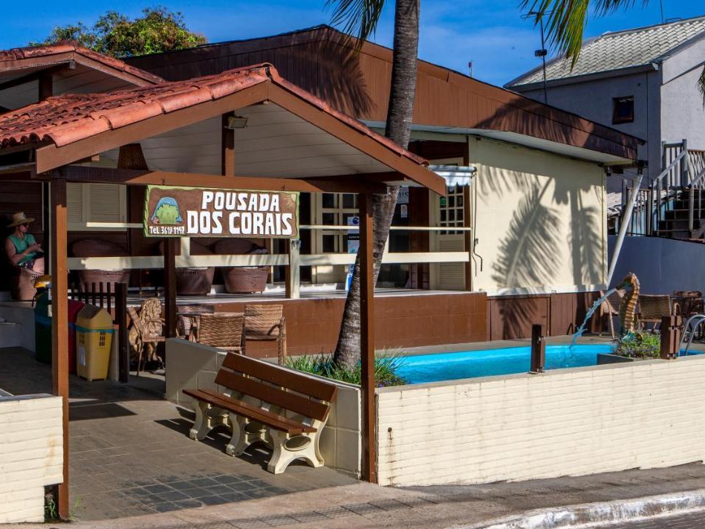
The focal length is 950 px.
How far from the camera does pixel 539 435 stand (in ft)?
29.7

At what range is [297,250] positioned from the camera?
13964 mm

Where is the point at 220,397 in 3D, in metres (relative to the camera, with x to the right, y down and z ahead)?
(-1.24, 1.25, 8.97)

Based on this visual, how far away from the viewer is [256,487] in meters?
7.80

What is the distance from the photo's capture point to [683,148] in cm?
2151

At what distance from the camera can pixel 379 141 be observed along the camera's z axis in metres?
7.84

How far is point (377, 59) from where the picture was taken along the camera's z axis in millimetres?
14198

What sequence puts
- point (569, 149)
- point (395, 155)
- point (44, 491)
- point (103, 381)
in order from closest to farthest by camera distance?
1. point (44, 491)
2. point (395, 155)
3. point (103, 381)
4. point (569, 149)

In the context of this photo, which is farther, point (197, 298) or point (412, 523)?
point (197, 298)

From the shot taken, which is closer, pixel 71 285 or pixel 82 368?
pixel 82 368

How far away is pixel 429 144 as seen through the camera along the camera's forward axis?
1687cm

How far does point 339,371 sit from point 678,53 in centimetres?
1787

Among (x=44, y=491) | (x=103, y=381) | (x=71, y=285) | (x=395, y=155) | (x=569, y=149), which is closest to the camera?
(x=44, y=491)

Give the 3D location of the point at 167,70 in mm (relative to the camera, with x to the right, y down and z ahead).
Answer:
(-2700, -2826, 13885)

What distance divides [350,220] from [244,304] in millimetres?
4780

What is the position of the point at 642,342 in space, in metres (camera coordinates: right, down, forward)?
(3.76, 1.00, 12.28)

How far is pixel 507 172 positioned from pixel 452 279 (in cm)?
222

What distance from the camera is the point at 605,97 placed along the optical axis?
25.1 metres

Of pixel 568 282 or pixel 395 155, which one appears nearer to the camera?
pixel 395 155

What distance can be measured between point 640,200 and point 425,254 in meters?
8.39

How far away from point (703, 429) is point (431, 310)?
5609mm

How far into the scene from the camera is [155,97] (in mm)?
6928

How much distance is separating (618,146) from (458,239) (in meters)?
3.69
